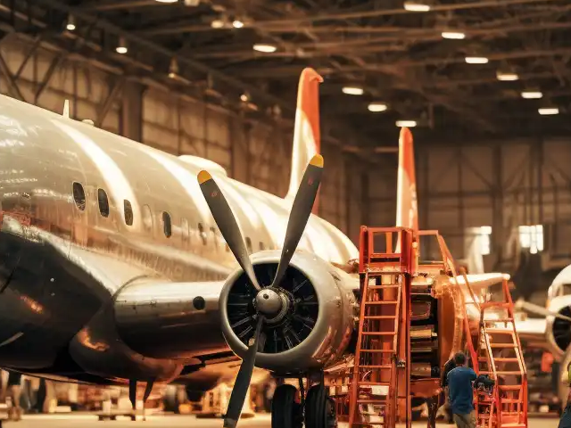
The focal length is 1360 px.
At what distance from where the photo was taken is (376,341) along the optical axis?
809 inches

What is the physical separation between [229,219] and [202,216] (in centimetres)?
428

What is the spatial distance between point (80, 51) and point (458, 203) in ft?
84.4

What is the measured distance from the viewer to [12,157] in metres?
16.8

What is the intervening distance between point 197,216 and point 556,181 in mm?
43757

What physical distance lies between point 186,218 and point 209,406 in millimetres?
18153

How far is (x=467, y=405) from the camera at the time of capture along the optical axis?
18.3 meters

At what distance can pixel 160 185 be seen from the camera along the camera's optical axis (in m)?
21.2

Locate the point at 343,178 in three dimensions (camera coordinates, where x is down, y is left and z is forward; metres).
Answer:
(-1.71, -2.85, 66.31)

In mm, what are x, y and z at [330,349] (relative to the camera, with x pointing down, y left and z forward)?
(1805, -602, 18066)

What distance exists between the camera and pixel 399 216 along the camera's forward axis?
94.8 feet

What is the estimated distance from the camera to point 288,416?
19.2 metres

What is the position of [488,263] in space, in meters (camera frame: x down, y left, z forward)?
(2.30, -9.40, 62.92)

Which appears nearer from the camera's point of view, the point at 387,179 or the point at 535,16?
the point at 535,16

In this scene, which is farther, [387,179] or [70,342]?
[387,179]

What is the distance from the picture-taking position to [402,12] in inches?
1708

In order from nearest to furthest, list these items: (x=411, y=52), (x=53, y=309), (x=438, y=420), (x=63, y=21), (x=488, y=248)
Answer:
(x=53, y=309), (x=438, y=420), (x=63, y=21), (x=411, y=52), (x=488, y=248)

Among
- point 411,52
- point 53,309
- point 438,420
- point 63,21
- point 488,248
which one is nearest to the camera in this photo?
point 53,309

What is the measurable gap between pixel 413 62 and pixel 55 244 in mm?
34200

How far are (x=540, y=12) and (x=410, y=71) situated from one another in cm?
984

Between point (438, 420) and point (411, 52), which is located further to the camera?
point (411, 52)

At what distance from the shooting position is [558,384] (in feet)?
120

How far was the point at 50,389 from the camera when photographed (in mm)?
41760
